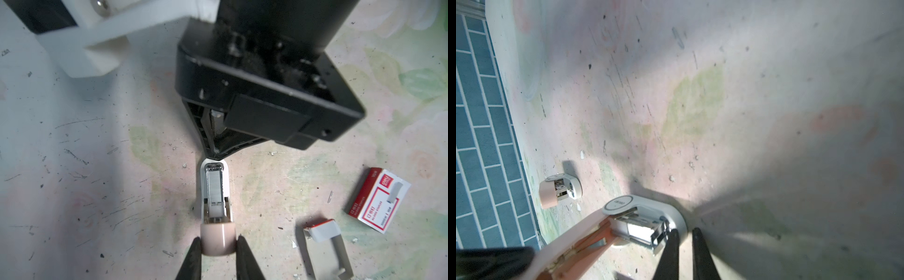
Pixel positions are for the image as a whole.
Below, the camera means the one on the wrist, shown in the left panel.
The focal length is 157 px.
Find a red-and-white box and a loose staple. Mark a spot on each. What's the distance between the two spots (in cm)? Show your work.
Red-and-white box: at (378, 201), depth ≈ 14.9 cm
Loose staple: at (330, 196), depth ≈ 16.2 cm
Offset across the image ≈ 3.6 cm
Depth offset = 16.2 - 14.9 = 1.3 cm
Distance = √(offset across the image² + depth offset²) = √(3.6² + 1.3²) = 3.8 cm
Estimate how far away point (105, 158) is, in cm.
16.1
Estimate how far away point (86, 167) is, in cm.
16.1
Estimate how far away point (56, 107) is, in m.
0.16
